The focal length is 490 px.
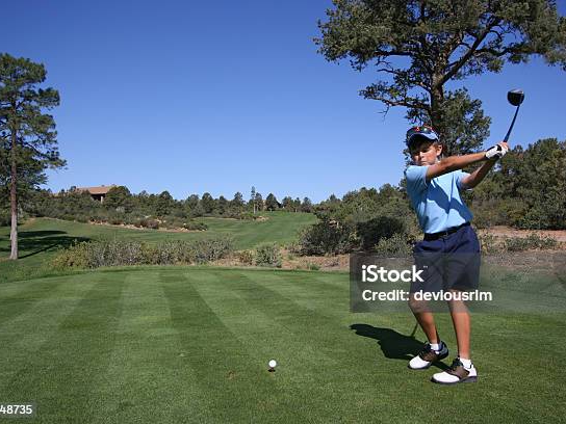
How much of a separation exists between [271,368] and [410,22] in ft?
50.8

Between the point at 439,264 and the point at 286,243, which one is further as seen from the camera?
the point at 286,243

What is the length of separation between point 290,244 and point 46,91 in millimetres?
18906

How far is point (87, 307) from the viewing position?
7827 mm

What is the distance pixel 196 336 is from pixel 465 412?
3.24m

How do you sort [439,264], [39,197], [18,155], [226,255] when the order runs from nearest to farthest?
[439,264]
[226,255]
[18,155]
[39,197]

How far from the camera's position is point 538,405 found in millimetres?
3442

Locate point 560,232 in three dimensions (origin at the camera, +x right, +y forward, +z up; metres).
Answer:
(14.00, 24.39, -1.03)

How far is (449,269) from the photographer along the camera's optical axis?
14.0 feet

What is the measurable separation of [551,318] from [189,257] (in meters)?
15.9

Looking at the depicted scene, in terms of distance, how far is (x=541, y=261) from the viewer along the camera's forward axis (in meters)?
12.2

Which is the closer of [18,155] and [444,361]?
[444,361]

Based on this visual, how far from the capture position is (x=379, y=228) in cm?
2136

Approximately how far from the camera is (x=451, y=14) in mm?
15509

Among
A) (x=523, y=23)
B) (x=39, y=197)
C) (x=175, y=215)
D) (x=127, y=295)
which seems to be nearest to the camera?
(x=127, y=295)

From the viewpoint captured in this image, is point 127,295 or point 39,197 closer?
point 127,295

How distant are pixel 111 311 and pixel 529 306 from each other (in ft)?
20.3

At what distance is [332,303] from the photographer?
7752 millimetres

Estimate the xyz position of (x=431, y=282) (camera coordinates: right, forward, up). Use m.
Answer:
(1.34, 4.37, -0.63)

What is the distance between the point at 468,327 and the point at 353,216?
20.6 m

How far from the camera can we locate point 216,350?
5.03 meters

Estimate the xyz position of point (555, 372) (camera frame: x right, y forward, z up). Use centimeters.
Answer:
(232, 412, -137)

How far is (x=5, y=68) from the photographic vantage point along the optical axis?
30.3 meters
